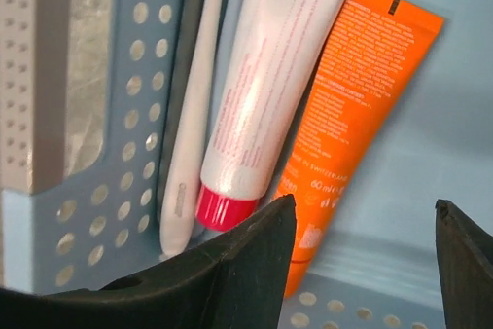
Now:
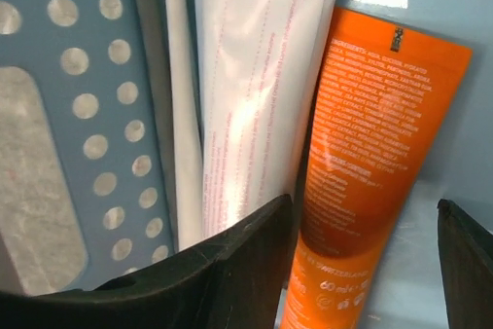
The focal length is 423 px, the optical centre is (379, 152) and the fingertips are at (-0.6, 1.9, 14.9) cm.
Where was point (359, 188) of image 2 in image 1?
[353, 107]
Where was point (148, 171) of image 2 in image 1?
[160, 87]
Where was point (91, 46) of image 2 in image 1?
out of view
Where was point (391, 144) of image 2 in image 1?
[381, 77]
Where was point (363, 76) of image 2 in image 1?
[365, 28]
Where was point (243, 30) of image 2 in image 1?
out of view
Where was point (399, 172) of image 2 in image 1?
[384, 98]
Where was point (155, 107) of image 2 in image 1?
[180, 33]
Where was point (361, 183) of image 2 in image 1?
[355, 103]
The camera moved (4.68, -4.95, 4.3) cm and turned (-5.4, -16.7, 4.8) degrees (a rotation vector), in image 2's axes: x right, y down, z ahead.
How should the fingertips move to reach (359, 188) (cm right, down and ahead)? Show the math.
Same point in image 1: (353, 107)
Lens distortion: small
With the camera's turn undone = (353, 107) rotated by (5.4, 16.7, -4.8) degrees = (473, 61)
Parallax in y = 61 - 188 = -127 px
Pixels from centre = 61 - 152 = -91 px
Depth = (focal length * move down - pixels from centre * move ahead) / parallax = (423 * (-4.95) - (-91) * 4.3) / (-127) = (-2093.85 - (-391.3)) / (-127) = -1702.55 / (-127) = 13.4 cm
Right of the camera = (x - centre x) * depth / focal length = (359 - 379) * 13.4 / 423 = -0.6 cm
Down from the camera = (y - centre y) * depth / focal length = (188 - 152) * 13.4 / 423 = 1.1 cm
Offset = (right, down, depth) - fingertips = (-0.6, 1.1, 13.4) - (-0.6, 1.9, 14.9) = (0.0, -0.8, -1.5) cm
If I closed now, would that point be between the fingertips? maybe
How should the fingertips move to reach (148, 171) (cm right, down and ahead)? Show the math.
Same point in image 1: (160, 87)
Lens distortion: small
With the camera's turn undone = (160, 87) rotated by (5.4, 16.7, -4.8) degrees = (291, 66)
Parallax in x = 291 - 148 = 143 px
Pixels from centre = 291 - 379 = -88 px
Depth = (focal length * move right - pixels from centre * move ahead) / parallax = (423 * 4.68 - (-88) * 4.3) / 143 = (1979.64 - (-378.4)) / 143 = 2358.04 / 143 = 16.5 cm
Right of the camera = (x - centre x) * depth / focal length = (148 - 379) * 16.5 / 423 = -9.0 cm
Down from the camera = (y - centre y) * depth / focal length = (171 - 152) * 16.5 / 423 = 0.7 cm
Offset = (right, down, depth) - fingertips = (-9.0, 0.7, 16.5) - (-0.6, 1.9, 14.9) = (-8.4, -1.2, 1.6) cm
If I closed now, would that point be between the fingertips? no
